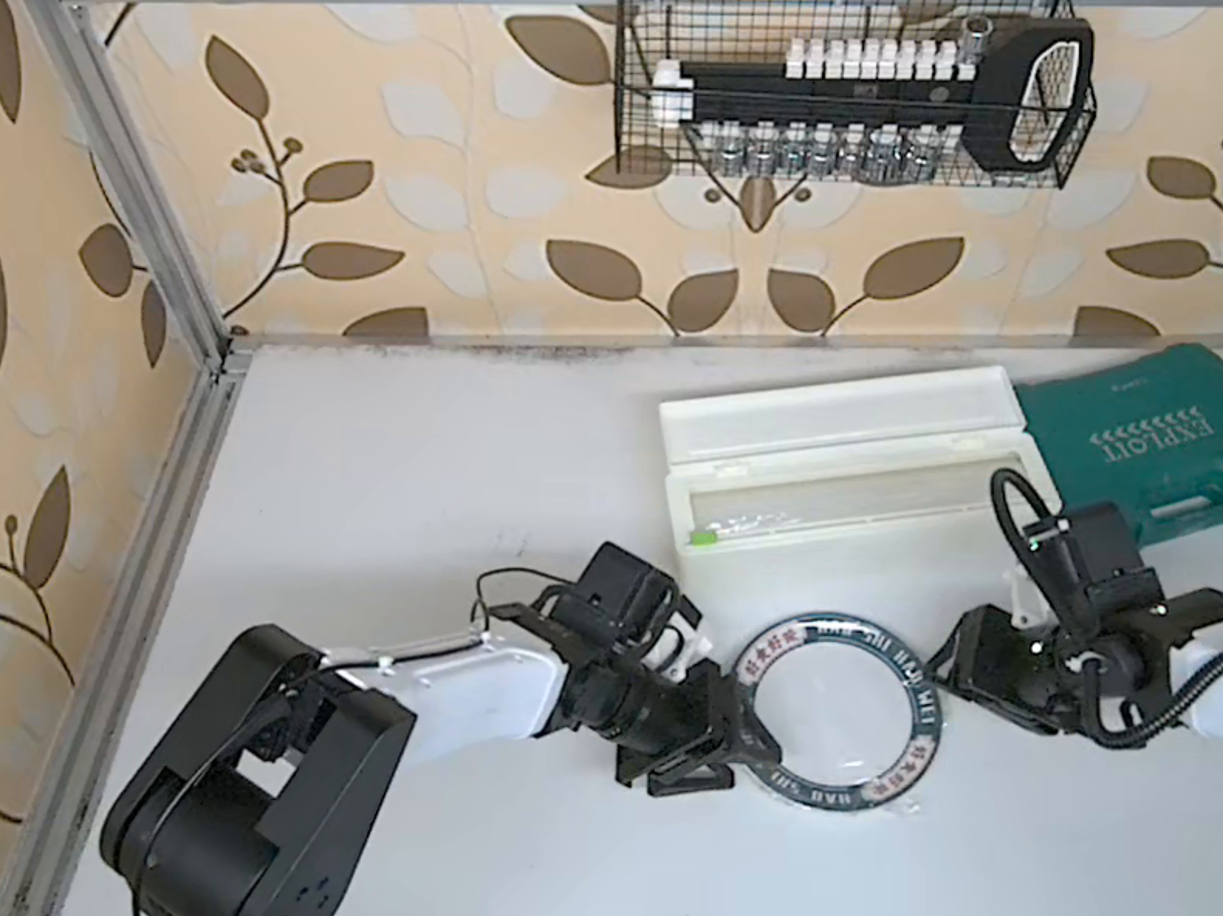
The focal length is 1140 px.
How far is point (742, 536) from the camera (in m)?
0.98
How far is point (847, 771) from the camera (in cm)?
91.7
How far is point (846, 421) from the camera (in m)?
1.06
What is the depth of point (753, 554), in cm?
99.0
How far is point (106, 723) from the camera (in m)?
0.98
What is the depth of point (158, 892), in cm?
48.9
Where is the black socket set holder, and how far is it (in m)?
(1017, 93), 0.855 m
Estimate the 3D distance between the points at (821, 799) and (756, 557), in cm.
21.1
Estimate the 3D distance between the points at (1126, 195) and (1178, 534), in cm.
33.8
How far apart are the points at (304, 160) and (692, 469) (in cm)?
48.1
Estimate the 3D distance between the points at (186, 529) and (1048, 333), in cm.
92.5
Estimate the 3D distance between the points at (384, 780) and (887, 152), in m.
0.61
